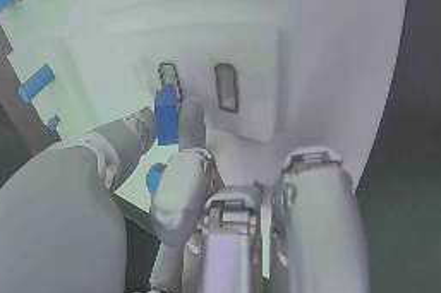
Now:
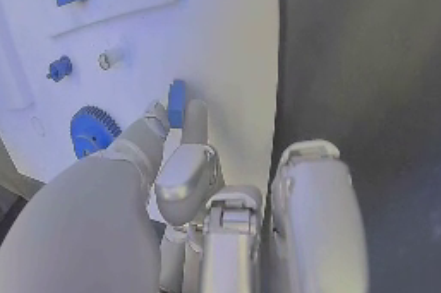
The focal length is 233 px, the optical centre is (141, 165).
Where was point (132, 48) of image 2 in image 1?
[219, 147]
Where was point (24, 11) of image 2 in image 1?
[101, 71]
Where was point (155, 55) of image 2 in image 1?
[240, 160]
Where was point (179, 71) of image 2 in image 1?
[260, 177]
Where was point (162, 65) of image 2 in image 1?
[245, 168]
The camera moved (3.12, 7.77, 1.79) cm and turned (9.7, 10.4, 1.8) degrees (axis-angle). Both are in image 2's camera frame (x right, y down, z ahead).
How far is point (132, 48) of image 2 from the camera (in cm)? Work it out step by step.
Same point in image 1: (219, 147)
Lens distortion: too large to triangulate
Depth: about 14.6 cm
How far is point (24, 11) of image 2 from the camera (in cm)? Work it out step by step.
Same point in image 1: (101, 71)
Lens distortion: too large to triangulate
Depth: about 17.2 cm
